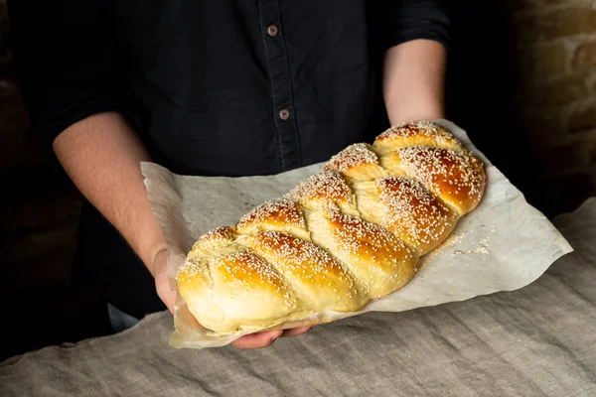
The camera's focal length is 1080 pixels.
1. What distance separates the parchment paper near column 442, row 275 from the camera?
1.107 m
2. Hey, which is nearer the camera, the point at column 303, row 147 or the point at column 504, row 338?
the point at column 504, row 338
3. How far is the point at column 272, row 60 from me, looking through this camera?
1.224 m
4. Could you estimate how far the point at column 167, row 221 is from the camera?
1.140 m
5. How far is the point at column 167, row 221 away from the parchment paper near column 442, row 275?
0.292 m
